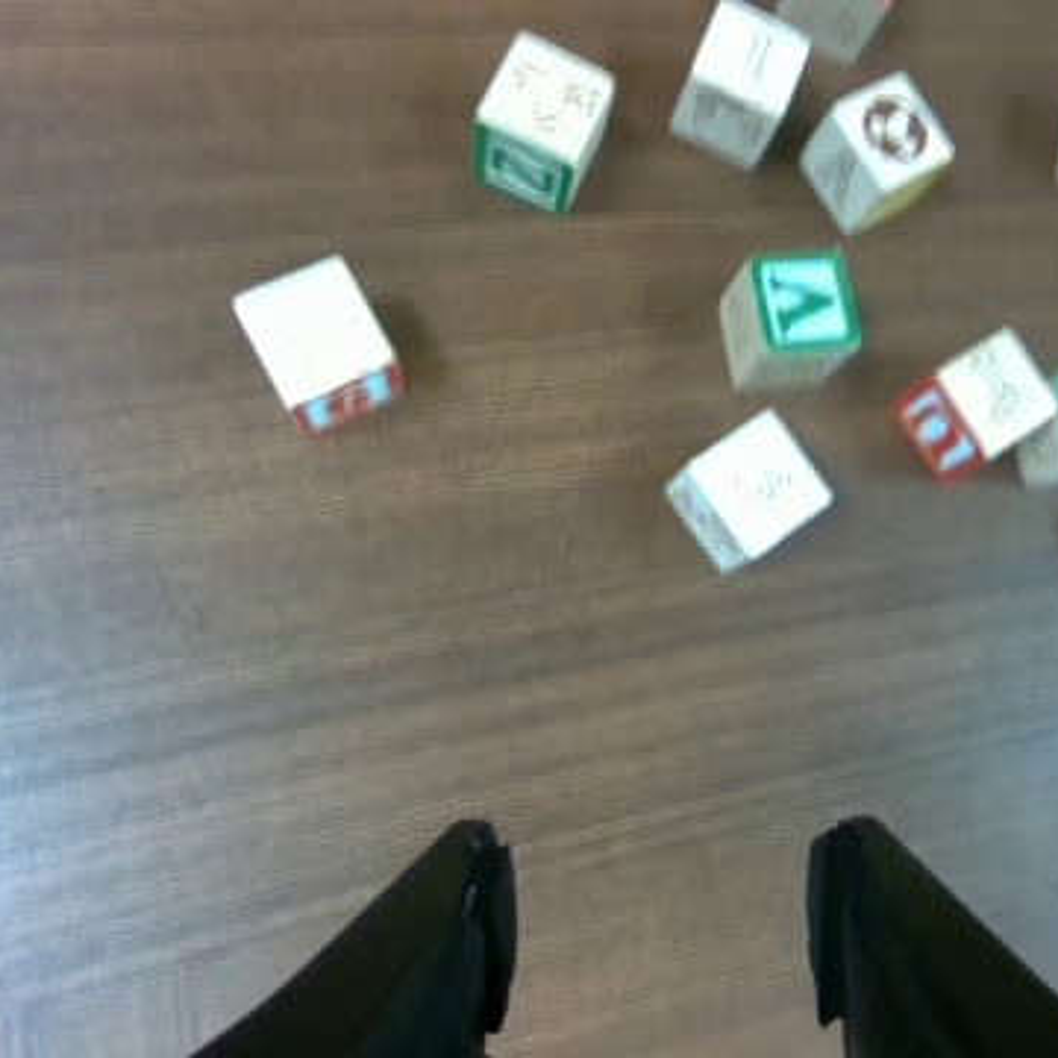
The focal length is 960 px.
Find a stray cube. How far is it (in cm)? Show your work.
Location: (545, 104)
Edge pixels: (505, 193), (574, 56)
Span in pixels = √((574 − 505)² + (193 − 56)²) = 153 px
Actual span ≈ 4.2 cm
Depth = focal length × actual span / span in pixels = 960 × 4.2 / 153 = 26.4 cm
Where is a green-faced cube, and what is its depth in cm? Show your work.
Location: (786, 307)
Edge pixels: (721, 326), (856, 313)
Span in pixels = √((856 − 721)² + (326 − 313)²) = 136 px
Actual span ≈ 4.0 cm
Depth = focal length × actual span / span in pixels = 960 × 4.0 / 136 = 28.2 cm
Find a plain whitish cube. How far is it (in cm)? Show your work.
Location: (747, 69)
Edge pixels: (695, 65), (788, 103)
Span in pixels = √((788 − 695)² + (103 − 65)²) = 100 px
Actual span ≈ 2.9 cm
Depth = focal length × actual span / span in pixels = 960 × 2.9 / 100 = 27.8 cm
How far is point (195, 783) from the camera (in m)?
0.238
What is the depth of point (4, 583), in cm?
23.7
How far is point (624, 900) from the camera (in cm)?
25.6
